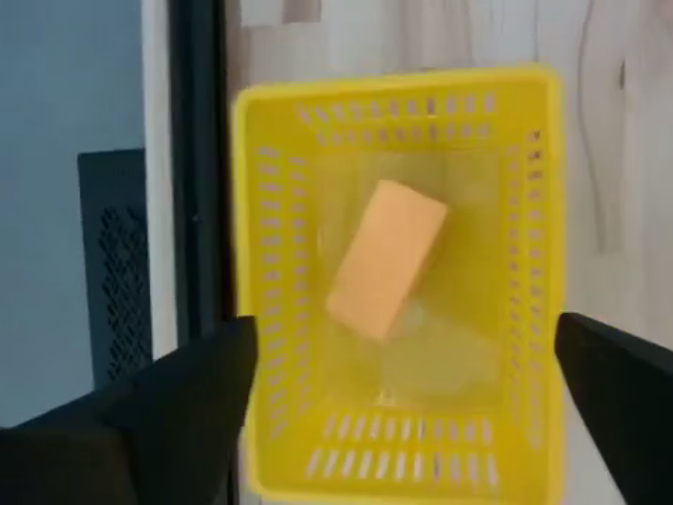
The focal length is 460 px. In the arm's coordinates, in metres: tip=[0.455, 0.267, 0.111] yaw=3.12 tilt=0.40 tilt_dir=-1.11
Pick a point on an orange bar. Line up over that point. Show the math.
Orange bar: pixel (387, 260)
Where the gripper would land: (430, 298)
Offset right in the picture: about -0.014 m
Offset up in the picture: about 0.018 m
Picture right, in the arm's axes = (cos(yaw), sin(yaw)) = (cos(3.12), sin(3.12)) = (-1.000, 0.022)
Picture up, in the arm's axes = (-sin(yaw), cos(yaw)) = (-0.022, -1.000)
Move = offset right * picture right + offset up * picture up = -0.014 * (-1.000, 0.022) + 0.018 * (-0.022, -1.000) = (0.014, -0.018) m
Goal = tip + move = (0.455, 0.267) + (0.014, -0.018) = (0.469, 0.249) m
Length of the move = sqrt(0.014^2 + (-0.018)^2) = 0.023 m
Lined up before moving (within 0.02 m)? 0.023 >= 0.02, so no
